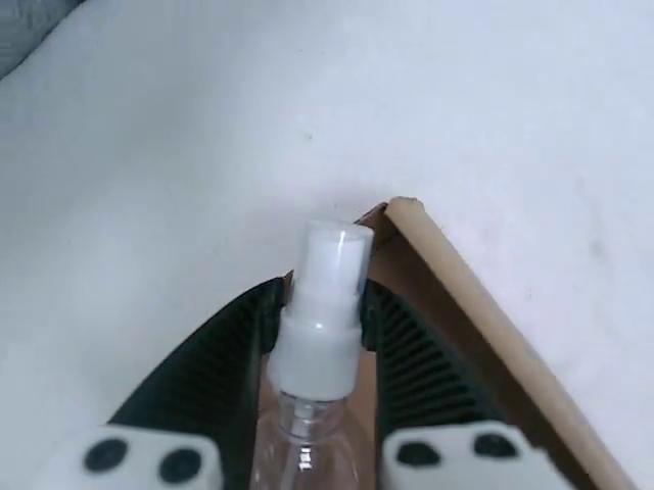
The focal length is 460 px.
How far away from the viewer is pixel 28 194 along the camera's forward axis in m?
0.265

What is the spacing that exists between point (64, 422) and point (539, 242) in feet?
0.852

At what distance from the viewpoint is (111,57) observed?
240 millimetres

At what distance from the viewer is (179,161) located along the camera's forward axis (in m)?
0.226

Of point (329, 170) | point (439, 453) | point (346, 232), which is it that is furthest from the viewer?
point (329, 170)

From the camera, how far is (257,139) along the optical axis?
8.25 inches

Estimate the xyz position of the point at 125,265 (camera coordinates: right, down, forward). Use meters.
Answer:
(-0.101, 0.013, 0.240)

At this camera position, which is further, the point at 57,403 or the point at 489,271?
the point at 57,403

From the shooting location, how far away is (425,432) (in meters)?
0.079

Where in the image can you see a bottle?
(307,440)

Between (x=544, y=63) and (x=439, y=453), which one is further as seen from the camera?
(x=544, y=63)

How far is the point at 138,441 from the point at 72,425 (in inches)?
8.76

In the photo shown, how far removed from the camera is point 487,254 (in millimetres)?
174

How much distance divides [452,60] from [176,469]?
0.541 feet

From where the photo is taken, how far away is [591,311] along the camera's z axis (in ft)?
0.531

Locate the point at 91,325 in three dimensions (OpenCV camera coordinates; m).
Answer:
(-0.123, 0.045, 0.250)

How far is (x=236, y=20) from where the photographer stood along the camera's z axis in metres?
0.212

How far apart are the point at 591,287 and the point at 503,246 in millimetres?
32
